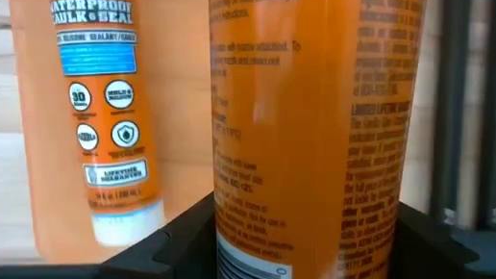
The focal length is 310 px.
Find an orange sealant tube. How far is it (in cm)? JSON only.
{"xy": [316, 29], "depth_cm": 5.9}
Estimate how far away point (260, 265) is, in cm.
7.1
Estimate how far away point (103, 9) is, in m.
0.173
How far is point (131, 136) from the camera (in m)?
0.193
